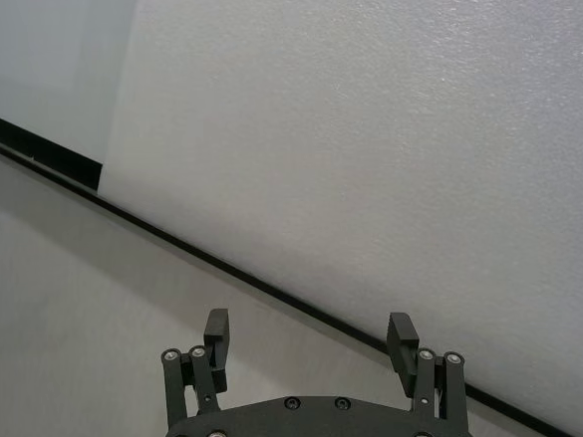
[request] From where this photo was taken, how far away is the surface at 161,123?
(A) 79.3 centimeters
(B) 54.7 centimeters
(C) 26.1 centimeters
(D) 37.8 centimeters
[reply] B
[request] How far does the camera sit from the surface at 296,8?
(A) 44.2 centimeters
(B) 63.4 centimeters
(C) 90.8 centimeters
(D) 130.1 centimeters
[reply] A
[request] Is the surface at 335,139 at less than 100 centimeters from the camera?
(A) Yes
(B) No
[reply] A
[request] What's the depth of the surface at 439,220 in this frame?
(A) 83.9 centimeters
(B) 57.2 centimeters
(C) 39.1 centimeters
(D) 122.8 centimeters
[reply] C
[request] What's the camera's distance to the surface at 307,115?
(A) 44.9 centimeters
(B) 30.9 centimeters
[reply] A
[request] Which object has the greater depth, the surface at 362,122 or the surface at 30,389?
(A) the surface at 362,122
(B) the surface at 30,389
[reply] B
